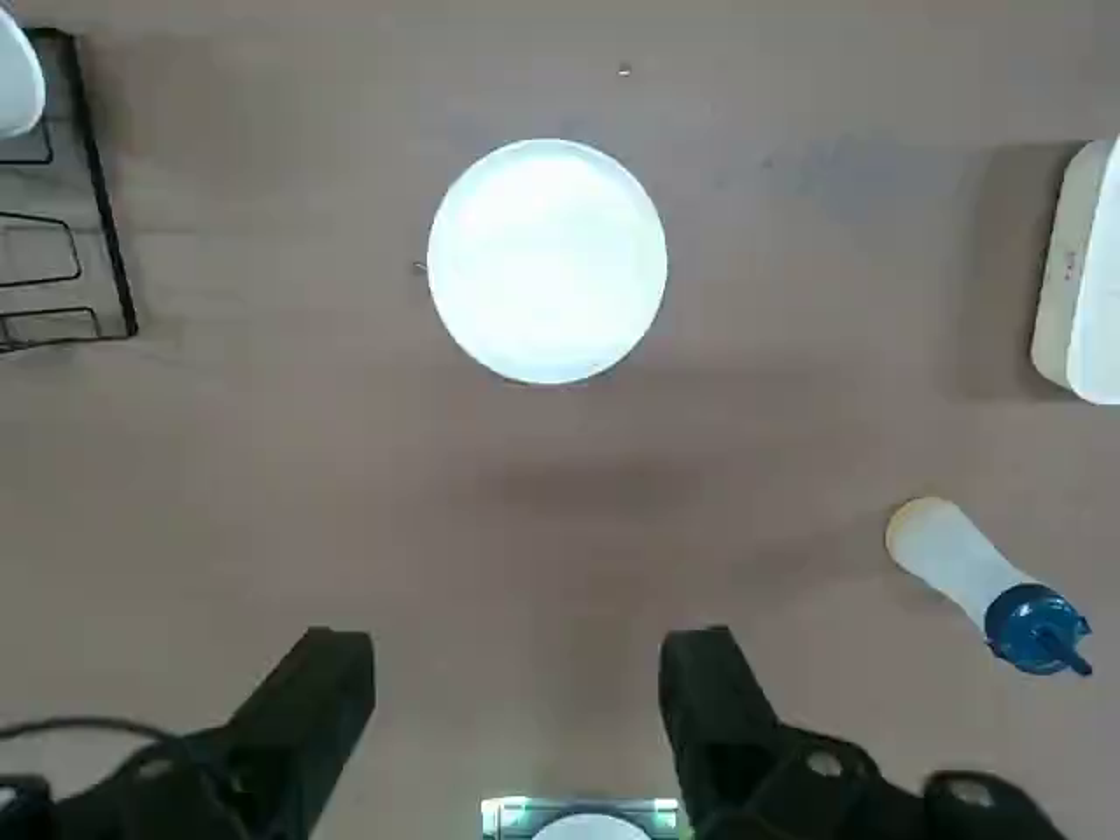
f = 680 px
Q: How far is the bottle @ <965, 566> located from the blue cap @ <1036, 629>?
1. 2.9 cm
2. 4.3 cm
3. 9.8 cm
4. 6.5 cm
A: 4
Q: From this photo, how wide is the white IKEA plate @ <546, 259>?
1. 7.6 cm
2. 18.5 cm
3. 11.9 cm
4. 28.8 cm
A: 2
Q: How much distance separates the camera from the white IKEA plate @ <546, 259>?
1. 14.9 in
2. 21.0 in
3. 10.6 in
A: 2
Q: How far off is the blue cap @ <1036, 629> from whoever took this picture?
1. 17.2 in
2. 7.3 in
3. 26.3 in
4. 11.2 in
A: 1
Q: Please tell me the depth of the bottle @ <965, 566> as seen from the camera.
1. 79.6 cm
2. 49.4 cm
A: 2
